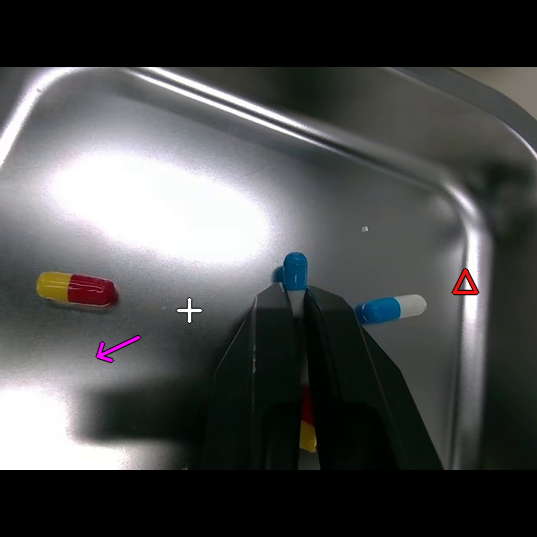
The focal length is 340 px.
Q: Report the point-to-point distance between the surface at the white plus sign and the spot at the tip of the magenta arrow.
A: That's roughly 0.026 m.
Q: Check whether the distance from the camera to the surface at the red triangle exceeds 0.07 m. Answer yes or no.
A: yes
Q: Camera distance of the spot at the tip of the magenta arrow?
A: I'd estimate 0.089 m.
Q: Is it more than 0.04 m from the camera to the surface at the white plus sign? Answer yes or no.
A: yes
